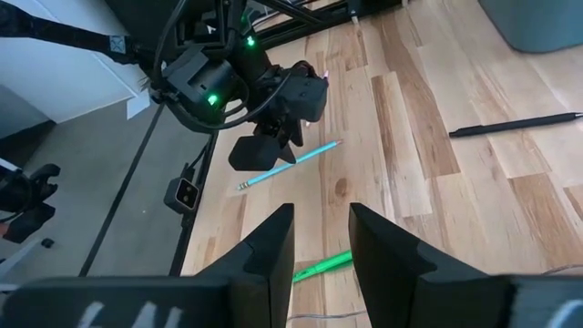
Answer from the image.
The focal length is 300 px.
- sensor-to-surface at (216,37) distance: 0.28 meters.
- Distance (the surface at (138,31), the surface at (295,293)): 3.10 meters.
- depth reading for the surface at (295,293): 0.36 meters.
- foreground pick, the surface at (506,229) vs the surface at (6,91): The surface at (506,229).
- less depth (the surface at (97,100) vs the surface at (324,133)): The surface at (324,133).
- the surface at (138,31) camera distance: 2.71 meters.
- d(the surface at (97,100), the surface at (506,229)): 3.68 meters.
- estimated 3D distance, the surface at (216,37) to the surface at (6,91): 4.04 meters.
